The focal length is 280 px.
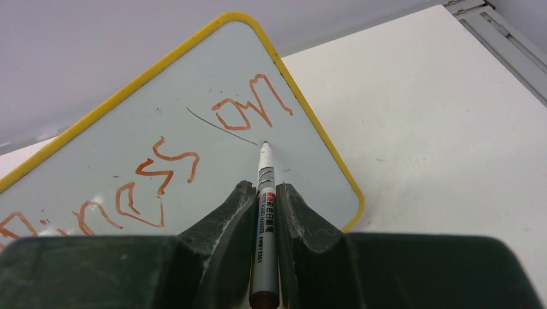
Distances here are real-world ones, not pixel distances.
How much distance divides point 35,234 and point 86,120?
0.074m

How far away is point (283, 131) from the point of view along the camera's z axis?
0.666ft

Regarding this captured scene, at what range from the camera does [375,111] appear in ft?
1.144

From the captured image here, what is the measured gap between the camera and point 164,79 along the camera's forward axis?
167 millimetres

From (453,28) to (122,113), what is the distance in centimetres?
44.0

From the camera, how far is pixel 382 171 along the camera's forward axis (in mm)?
302

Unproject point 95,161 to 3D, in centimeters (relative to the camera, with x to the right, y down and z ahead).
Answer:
(-10.3, 0.4, 16.2)

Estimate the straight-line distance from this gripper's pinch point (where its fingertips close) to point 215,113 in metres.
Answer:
0.065

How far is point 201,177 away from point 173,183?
18 millimetres

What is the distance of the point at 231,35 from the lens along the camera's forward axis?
0.177m

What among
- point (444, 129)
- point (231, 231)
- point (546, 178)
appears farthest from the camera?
point (444, 129)

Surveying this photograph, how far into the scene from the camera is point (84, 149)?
0.158 metres

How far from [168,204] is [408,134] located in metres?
0.267

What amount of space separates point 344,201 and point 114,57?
0.468 metres

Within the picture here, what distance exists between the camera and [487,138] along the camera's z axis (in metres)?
0.288

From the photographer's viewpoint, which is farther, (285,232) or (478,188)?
(478,188)

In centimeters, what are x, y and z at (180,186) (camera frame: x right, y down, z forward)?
(-6.1, 2.1, 18.6)

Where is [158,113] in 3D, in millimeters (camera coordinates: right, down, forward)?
(-68, -25, 169)

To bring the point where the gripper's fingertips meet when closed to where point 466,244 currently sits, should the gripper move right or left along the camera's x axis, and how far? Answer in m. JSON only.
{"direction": "right", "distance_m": 0.026}

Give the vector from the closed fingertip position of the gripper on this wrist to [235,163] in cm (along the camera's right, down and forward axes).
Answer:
(-2.2, -1.1, 4.6)

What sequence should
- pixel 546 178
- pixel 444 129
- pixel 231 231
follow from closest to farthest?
pixel 231 231 < pixel 546 178 < pixel 444 129

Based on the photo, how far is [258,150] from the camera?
0.200m

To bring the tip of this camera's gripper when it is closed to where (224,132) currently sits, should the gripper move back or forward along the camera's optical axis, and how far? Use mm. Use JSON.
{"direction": "forward", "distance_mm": 38}

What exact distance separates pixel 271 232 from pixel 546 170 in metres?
0.294

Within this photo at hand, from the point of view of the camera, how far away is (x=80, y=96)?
545mm

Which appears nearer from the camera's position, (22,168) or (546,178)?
(22,168)

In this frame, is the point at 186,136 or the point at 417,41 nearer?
the point at 186,136
